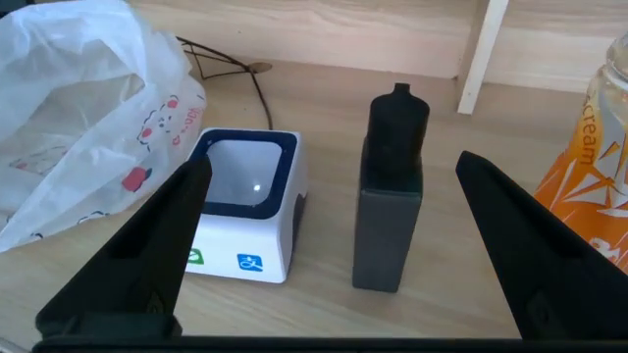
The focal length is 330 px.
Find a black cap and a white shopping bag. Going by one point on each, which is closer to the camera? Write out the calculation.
Black cap: pixel (397, 132), depth ~ 16.9 cm
White shopping bag: pixel (79, 117), depth ~ 45.4 cm
Comparison: 16.9 < 45.4
Answer: black cap
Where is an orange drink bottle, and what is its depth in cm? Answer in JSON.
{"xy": [600, 186], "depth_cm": 16.2}
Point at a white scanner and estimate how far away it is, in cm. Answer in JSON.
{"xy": [245, 212], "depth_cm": 23.1}
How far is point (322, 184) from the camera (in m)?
0.34
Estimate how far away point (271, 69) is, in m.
0.56
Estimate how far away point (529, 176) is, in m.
0.33
